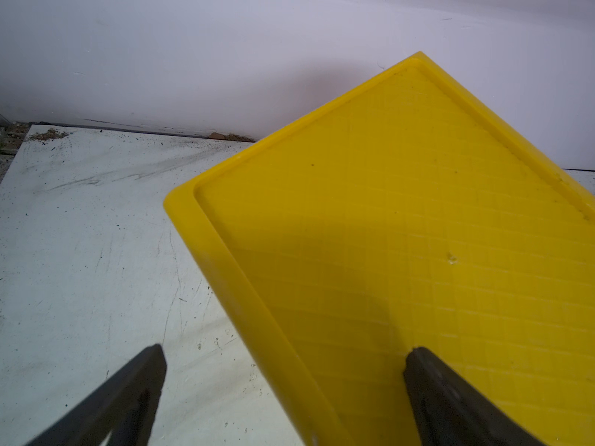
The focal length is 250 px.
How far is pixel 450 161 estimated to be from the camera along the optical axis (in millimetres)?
139

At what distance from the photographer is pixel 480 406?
7.0 centimetres

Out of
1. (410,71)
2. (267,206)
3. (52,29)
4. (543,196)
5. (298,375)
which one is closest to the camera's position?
(298,375)

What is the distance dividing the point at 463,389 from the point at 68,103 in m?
0.522

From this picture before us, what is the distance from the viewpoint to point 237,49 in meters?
0.283

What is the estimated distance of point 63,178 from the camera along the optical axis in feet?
1.116

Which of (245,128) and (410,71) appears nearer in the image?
(410,71)

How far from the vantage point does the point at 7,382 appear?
0.823 feet

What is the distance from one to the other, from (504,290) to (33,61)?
51.1 cm

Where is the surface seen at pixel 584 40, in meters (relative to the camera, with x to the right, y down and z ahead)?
(0.297, -0.177, 0.270)

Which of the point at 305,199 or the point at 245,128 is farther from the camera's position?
the point at 245,128

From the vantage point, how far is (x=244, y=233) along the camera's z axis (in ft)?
0.360

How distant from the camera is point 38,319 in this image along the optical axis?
275 mm

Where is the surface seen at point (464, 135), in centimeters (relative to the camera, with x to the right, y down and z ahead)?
(9.5, -4.7, 14.7)

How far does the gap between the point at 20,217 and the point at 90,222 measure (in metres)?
0.087

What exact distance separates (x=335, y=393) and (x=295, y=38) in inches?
11.95

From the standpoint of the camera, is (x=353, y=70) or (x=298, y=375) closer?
(x=298, y=375)

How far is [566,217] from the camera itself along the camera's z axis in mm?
135

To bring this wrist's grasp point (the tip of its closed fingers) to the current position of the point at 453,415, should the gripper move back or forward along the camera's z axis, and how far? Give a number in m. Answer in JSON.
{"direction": "back", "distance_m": 0.021}

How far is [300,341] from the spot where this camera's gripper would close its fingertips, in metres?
0.008

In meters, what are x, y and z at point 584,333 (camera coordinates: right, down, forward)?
(0.123, 0.045, 0.114)

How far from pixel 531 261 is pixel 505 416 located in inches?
3.31

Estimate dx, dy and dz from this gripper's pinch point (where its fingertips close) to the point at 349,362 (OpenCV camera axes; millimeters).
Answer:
(23, 1, 1)

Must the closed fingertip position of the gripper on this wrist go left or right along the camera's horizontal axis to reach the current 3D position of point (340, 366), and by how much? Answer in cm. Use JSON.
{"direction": "right", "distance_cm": 2.0}

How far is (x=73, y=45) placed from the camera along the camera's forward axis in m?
0.280

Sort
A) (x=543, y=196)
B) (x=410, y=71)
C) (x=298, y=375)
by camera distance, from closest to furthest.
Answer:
(x=298, y=375) < (x=543, y=196) < (x=410, y=71)

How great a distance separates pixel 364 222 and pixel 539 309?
0.274 feet
